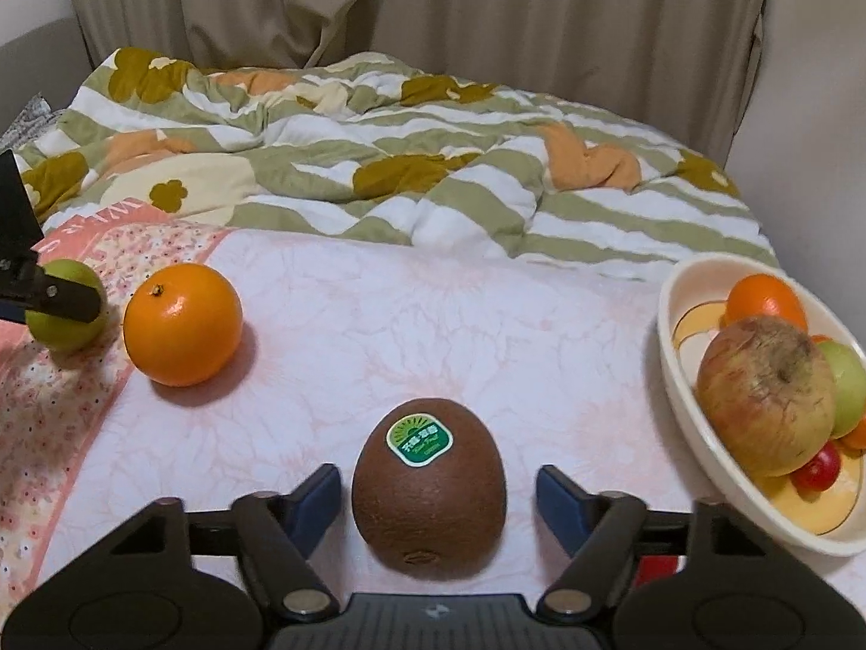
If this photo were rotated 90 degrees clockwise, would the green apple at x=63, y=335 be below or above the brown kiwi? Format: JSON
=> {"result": "above"}
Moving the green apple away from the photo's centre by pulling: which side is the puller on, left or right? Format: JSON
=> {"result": "left"}
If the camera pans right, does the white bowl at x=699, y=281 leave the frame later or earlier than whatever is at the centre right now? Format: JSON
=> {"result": "later"}
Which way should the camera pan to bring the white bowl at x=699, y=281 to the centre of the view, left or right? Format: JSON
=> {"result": "right"}
